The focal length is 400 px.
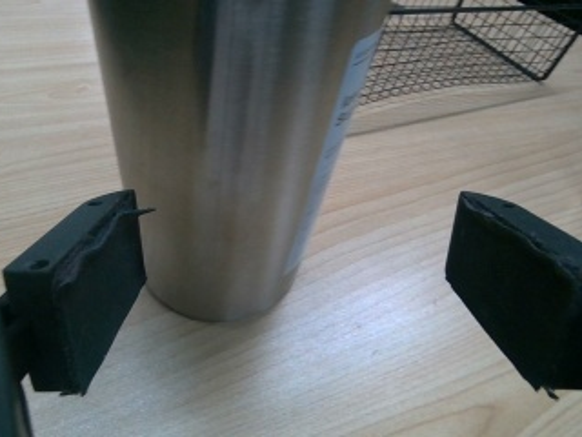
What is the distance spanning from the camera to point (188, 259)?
151mm

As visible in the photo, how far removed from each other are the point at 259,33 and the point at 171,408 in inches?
5.69

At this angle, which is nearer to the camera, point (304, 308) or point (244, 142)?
point (244, 142)

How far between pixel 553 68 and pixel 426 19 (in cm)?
16.1

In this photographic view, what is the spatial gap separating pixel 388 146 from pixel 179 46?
0.235 metres

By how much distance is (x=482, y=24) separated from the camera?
1.715 feet

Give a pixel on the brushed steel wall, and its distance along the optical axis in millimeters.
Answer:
[233,148], 114 millimeters

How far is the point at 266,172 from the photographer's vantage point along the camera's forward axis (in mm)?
123

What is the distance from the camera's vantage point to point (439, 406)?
0.591ft

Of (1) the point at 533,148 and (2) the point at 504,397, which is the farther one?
(1) the point at 533,148

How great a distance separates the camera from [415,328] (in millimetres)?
204

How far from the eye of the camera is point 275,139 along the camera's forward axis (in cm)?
11.4

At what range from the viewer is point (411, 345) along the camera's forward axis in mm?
198

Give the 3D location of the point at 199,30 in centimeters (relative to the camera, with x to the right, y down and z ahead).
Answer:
(-2.1, -4.4, 9.0)

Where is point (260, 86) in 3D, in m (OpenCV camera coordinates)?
(-0.008, -0.034, 0.100)

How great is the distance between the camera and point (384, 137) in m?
0.311

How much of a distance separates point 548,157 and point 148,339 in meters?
0.336
